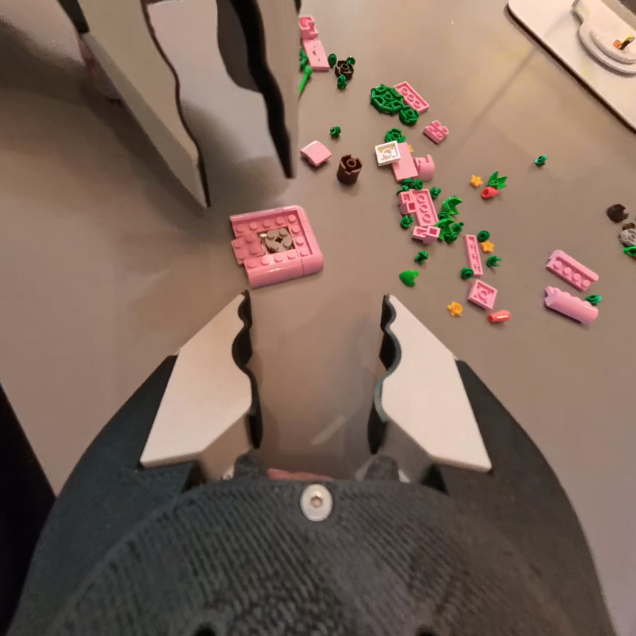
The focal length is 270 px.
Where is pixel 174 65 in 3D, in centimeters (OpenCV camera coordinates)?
(-10.5, -18.6, 19.6)

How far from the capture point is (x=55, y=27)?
0.611 feet

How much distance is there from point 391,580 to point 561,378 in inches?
7.91

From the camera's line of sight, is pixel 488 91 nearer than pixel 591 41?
Yes

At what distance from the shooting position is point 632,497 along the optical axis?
16.0cm

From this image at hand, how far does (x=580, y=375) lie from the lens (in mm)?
179

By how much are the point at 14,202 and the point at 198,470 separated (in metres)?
0.192

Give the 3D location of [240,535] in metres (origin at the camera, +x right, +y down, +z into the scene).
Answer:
(-0.013, 0.037, 0.046)

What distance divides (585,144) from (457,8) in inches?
7.87

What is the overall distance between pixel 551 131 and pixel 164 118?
13.10 inches

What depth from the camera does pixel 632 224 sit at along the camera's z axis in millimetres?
226

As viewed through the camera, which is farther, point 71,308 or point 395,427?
point 71,308

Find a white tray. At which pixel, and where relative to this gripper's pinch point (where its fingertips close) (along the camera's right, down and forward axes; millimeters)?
(585, 51), offset (300, -284, 147)

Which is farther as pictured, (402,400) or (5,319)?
(5,319)

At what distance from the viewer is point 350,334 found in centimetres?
16.0

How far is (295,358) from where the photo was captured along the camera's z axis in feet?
0.493

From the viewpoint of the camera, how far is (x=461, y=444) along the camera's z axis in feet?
0.209

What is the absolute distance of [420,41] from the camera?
258 millimetres
